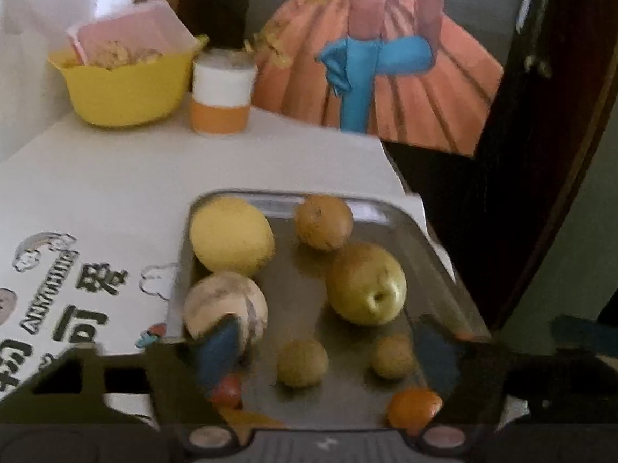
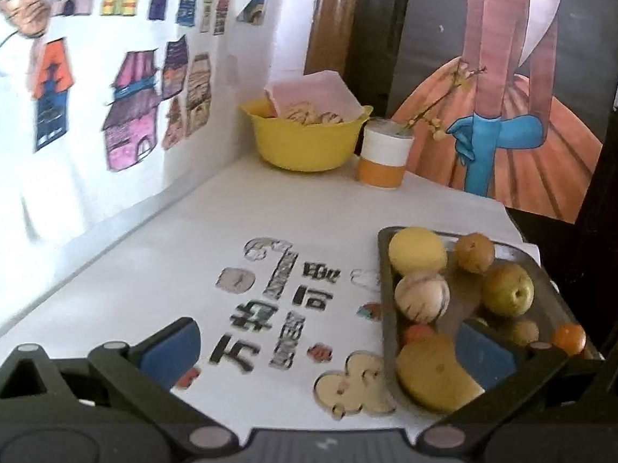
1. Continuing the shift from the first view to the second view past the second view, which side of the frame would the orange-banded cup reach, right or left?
right
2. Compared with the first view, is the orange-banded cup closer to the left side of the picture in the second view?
no
